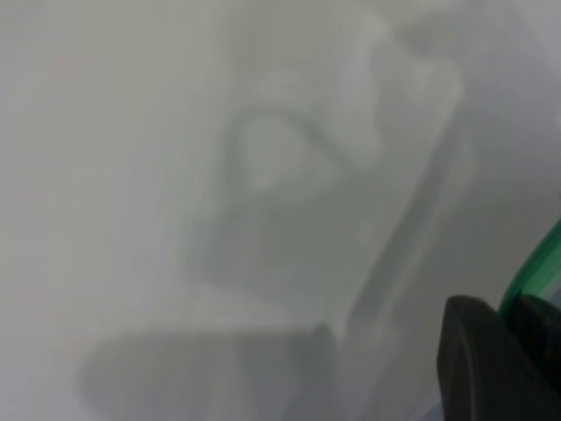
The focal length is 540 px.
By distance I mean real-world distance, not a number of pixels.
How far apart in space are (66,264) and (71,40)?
8.9 cm

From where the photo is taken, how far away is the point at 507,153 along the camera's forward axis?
0.228 m

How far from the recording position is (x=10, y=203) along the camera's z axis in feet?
0.640

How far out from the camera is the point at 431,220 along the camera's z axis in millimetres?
215

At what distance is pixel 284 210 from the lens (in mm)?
208

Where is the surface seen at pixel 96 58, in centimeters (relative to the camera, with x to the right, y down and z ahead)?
(-7.4, -6.2, 21.3)

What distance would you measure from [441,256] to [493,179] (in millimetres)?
42

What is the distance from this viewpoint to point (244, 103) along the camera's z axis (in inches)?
8.53

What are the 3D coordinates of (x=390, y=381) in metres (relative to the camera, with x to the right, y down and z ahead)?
(0.039, 0.061, 0.201)

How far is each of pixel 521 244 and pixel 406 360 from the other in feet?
0.223

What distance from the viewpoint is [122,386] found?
0.607ft

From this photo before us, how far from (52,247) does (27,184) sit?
0.026 metres

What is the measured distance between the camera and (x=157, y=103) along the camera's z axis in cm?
21.2

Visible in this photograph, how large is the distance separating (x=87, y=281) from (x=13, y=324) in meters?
0.027

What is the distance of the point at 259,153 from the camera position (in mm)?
212

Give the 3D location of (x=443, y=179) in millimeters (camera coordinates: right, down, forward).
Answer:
(64, -15, 221)

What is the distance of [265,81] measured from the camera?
8.67 inches

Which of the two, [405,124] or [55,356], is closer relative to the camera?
[55,356]
